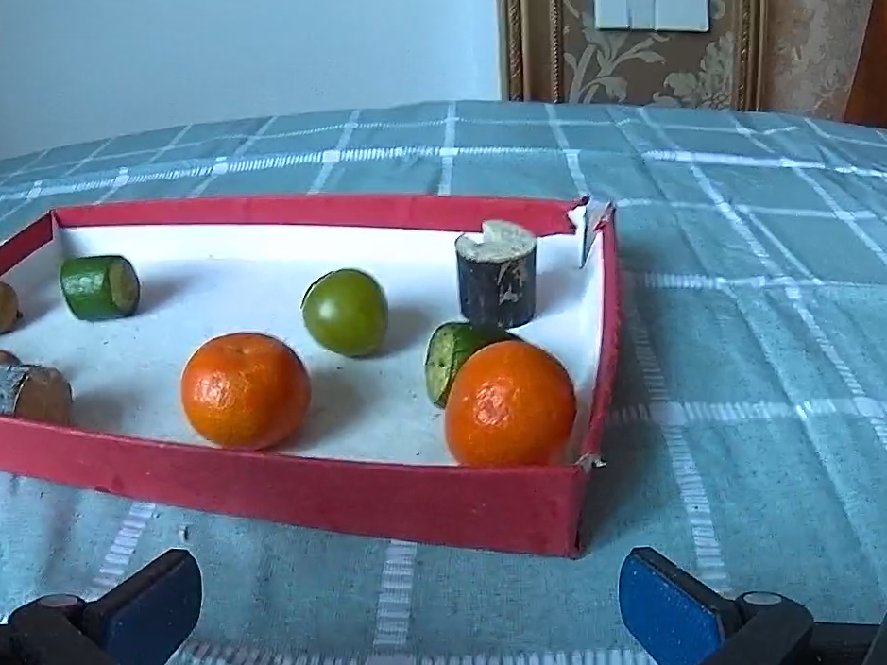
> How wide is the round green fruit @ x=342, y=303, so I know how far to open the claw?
A gripper closing on the round green fruit @ x=342, y=303 needs an opening of about 0.034 metres.
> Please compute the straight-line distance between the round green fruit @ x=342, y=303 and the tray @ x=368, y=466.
The distance of the round green fruit @ x=342, y=303 from the tray @ x=368, y=466 is about 0.104 metres.
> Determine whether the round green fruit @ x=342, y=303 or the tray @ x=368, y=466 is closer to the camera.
Comparing the round green fruit @ x=342, y=303 with the tray @ x=368, y=466, the nearer to the camera is the tray.
